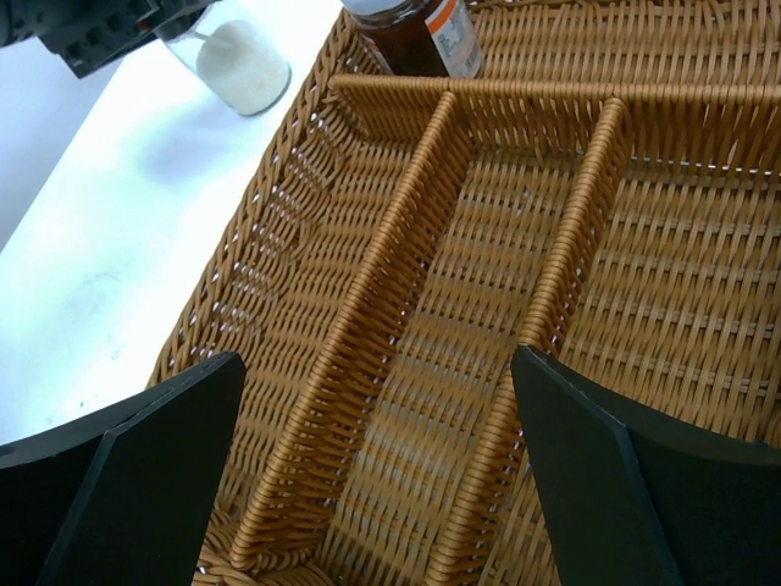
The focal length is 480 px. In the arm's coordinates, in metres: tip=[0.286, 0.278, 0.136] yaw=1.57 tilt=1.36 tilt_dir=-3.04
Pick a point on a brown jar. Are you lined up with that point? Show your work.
Brown jar: pixel (416, 37)
Spot straight below the gripper: (476, 424)
Offset right in the image ≈ 0.004 m
Offset up in the image ≈ 0.203 m
Image right, in the arm's axes = (cos(yaw), sin(yaw)) = (cos(1.57), sin(1.57)) = (0.001, 1.000)
Image up, in the arm's axes = (-sin(yaw), cos(yaw)) = (-1.000, 0.001)
Move = offset right × image right + offset up × image up = 0.004 × (0.001, 1.000) + 0.203 × (-1.000, 0.001) = (-0.203, 0.004) m
New position = tip + move = (0.286, 0.278) + (-0.203, 0.004) = (0.083, 0.282) m
Distance to move = √((-0.203)² + 0.004²) = 0.203 m
Lined up (within 0.02 m)? 0.203 ≥ 0.02, so no
